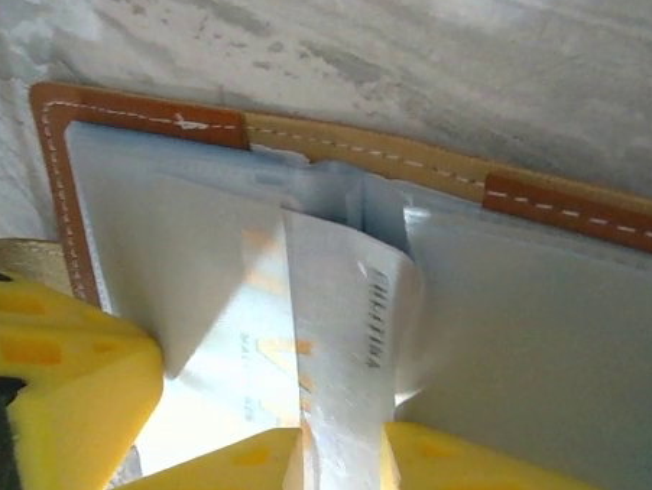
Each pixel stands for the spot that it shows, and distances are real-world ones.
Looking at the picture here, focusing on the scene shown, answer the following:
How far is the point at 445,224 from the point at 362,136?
20 mm

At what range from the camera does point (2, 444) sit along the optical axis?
0.089m

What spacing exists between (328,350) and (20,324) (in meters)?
0.060

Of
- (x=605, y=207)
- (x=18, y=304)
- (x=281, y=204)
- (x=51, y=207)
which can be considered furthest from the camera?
(x=51, y=207)

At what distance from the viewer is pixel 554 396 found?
76 millimetres

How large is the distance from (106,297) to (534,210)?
0.325ft

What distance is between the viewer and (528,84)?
0.071 metres

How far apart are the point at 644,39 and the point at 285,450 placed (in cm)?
7.0

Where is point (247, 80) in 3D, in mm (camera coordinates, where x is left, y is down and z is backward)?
(13, -28, -94)

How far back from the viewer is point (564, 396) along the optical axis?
0.247ft

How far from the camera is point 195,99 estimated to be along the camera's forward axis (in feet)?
0.335

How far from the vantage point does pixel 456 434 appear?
0.087 meters

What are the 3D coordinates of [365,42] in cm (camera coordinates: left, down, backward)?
(-0.6, -2.9, -8.1)

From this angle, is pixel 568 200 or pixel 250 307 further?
pixel 250 307

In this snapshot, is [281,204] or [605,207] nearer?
[605,207]

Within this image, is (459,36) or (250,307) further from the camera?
(250,307)

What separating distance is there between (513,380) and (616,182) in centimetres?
3.0

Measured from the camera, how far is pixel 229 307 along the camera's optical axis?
10.4cm

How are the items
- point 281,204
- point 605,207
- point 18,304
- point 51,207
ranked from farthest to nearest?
point 51,207
point 18,304
point 281,204
point 605,207

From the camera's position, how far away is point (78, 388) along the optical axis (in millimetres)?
99

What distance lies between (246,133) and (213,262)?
24 mm

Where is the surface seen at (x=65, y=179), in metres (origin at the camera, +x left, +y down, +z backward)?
(0.057, -0.014, -0.125)

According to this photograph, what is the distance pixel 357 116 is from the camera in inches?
3.39
